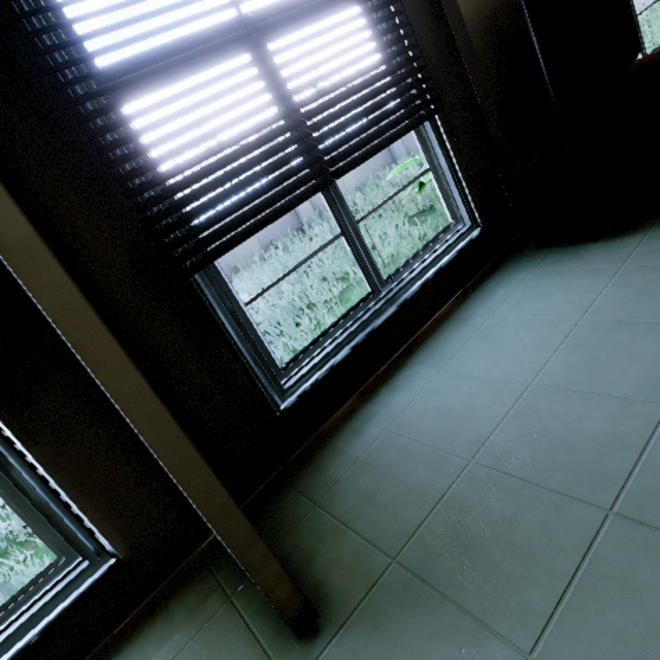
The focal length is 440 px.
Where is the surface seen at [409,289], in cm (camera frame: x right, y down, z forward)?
(49, -27, 289)

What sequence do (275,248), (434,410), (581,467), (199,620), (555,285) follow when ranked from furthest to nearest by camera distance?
1. (275,248)
2. (555,285)
3. (434,410)
4. (199,620)
5. (581,467)

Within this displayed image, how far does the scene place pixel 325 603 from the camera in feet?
5.38

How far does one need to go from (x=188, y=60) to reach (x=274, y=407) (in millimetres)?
1735

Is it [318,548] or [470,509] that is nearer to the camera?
[470,509]

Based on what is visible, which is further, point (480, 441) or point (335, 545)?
point (480, 441)

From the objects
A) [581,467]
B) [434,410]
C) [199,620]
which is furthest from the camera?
[434,410]

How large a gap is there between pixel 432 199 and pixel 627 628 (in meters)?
6.16

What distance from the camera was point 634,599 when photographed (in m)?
1.27

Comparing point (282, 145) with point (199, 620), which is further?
point (282, 145)

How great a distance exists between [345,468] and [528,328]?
1220mm

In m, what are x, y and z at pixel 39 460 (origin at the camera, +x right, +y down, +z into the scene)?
(-1.19, 0.53, 1.75)

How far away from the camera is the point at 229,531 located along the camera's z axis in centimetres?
139

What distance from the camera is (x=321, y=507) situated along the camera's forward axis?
2.04m

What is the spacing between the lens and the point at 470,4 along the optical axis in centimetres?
295

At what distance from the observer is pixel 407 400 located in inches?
95.1

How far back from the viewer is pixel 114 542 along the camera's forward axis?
1941mm

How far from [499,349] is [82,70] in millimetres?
2358

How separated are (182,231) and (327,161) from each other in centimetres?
94

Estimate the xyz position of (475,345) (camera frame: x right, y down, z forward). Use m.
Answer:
(0.80, 0.07, 2.56)

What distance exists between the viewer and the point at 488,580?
4.82 feet

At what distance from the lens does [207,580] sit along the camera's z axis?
1984 millimetres

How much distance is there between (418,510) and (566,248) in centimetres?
210
